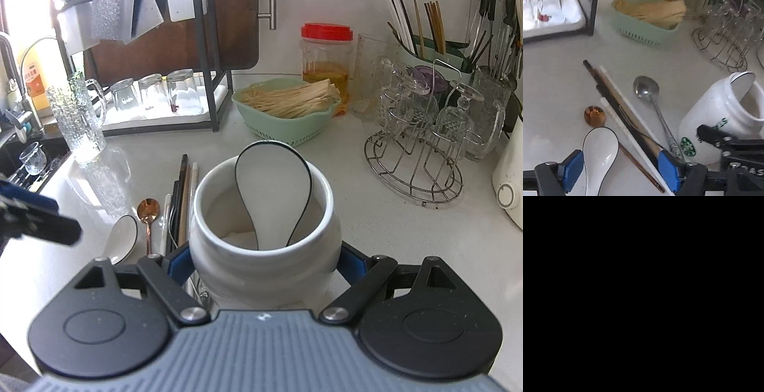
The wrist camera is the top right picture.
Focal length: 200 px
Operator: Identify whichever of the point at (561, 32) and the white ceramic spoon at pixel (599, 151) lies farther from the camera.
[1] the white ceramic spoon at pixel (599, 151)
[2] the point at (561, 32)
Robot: 2
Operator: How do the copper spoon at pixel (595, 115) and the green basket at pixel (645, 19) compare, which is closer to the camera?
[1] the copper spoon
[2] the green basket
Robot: 1
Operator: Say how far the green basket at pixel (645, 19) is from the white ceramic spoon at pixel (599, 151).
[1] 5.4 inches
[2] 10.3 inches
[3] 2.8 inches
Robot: 2
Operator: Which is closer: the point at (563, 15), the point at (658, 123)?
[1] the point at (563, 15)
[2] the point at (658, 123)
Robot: 2
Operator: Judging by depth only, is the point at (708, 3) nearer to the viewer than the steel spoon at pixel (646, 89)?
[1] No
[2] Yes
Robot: 1
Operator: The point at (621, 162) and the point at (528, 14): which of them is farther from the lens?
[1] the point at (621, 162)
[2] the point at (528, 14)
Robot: 2
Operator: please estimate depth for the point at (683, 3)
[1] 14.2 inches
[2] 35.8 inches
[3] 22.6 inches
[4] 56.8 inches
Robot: 1
